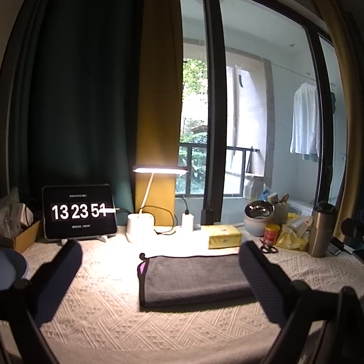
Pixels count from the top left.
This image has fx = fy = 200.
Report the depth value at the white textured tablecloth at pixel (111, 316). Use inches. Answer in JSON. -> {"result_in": 11.4}
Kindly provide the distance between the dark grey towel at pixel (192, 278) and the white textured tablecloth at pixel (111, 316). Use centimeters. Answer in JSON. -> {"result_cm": 21.1}
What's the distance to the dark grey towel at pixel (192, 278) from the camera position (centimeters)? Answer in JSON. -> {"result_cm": 43.3}
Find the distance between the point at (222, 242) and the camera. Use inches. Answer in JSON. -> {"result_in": 24.4}
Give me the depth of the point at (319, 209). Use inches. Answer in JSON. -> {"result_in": 20.4}
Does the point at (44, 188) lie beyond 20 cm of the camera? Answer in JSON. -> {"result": true}
